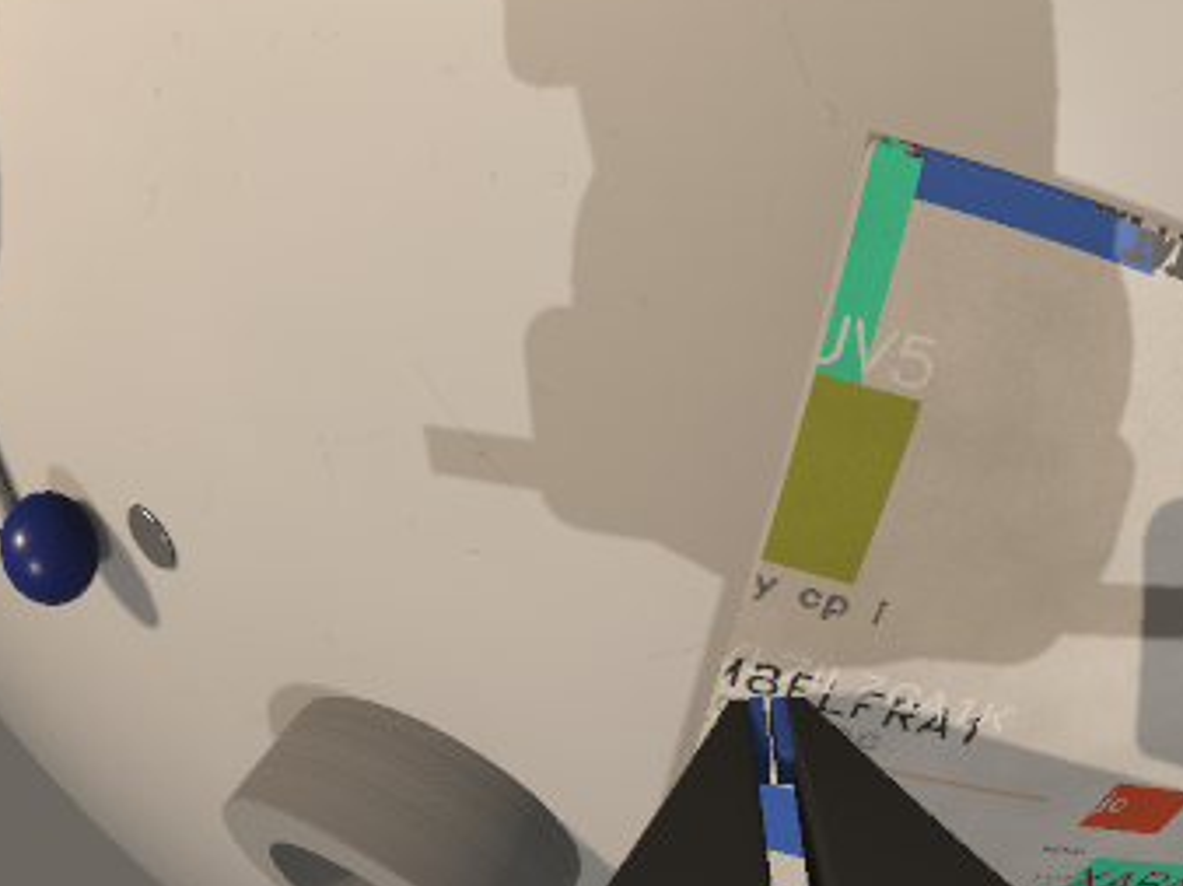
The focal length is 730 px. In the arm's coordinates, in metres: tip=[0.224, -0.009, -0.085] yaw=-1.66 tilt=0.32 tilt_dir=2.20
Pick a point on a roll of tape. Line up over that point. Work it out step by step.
Roll of tape: at (411, 842)
Where the gripper would land: (777, 661)
Offset right in the picture ≈ -0.090 m
Offset up in the picture ≈ -0.081 m
Picture right, in the arm's axes = (cos(yaw), sin(yaw)) = (cos(-1.66), sin(-1.66)) = (-0.089, -0.996)
Picture up, in the arm's axes = (-sin(yaw), cos(yaw)) = (0.996, -0.089)
Move = offset right × picture right + offset up × picture up = -0.090 × (-0.089, -0.996) + (-0.081) × (0.996, -0.089) = (-0.073, 0.097) m
New position = tip + move = (0.224, -0.009) + (-0.073, 0.097) = (0.151, 0.088) m
Length of the move = √((-0.073)² + 0.097²) = 0.121 m
Lined up before moving (within 0.02 m)? 0.121 ≥ 0.02, so no
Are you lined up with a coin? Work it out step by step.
Coin: at (152, 537)
Where the gripper would land: (777, 661)
Offset right in the picture ≈ -0.208 m
Offset up in the picture ≈ -0.031 m (as if seen from straight overhead; perspective puts the point's pixel above the landing spot)
Picture right, in the arm's axes = (cos(yaw), sin(yaw)) = (cos(-1.66), sin(-1.66)) = (-0.089, -0.996)
Picture up, in the arm's axes = (-sin(yaw), cos(yaw)) = (0.996, -0.089)
Move = offset right × picture right + offset up × picture up = -0.208 × (-0.089, -0.996) + (-0.031) × (0.996, -0.089) = (-0.012, 0.210) m
New position = tip + move = (0.224, -0.009) + (-0.012, 0.210) = (0.212, 0.201) m
Length of the move = √((-0.012)² + 0.210²) = 0.210 m
Lined up (within 0.02 m)? 0.210 ≥ 0.02, so no
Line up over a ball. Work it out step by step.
Ball: at (50, 548)
Where the gripper would land: (777, 661)
Offset right in the picture ≈ -0.243 m
Offset up in the picture ≈ -0.028 m (as if seen from straight overhead; perspective puts the point's pixel above the landing spot)
Picture right, in the arm's axes = (cos(yaw), sin(yaw)) = (cos(-1.66), sin(-1.66)) = (-0.089, -0.996)
Picture up, in the arm's axes = (-sin(yaw), cos(yaw)) = (0.996, -0.089)
Move = offset right × picture right + offset up × picture up = -0.243 × (-0.089, -0.996) + (-0.028) × (0.996, -0.089) = (-0.006, 0.245) m
New position = tip + move = (0.224, -0.009) + (-0.006, 0.245) = (0.218, 0.236) m
Length of the move = √((-0.006)² + 0.245²) = 0.245 m
Lined up before moving (within 0.02 m)? 0.245 ≥ 0.02, so no
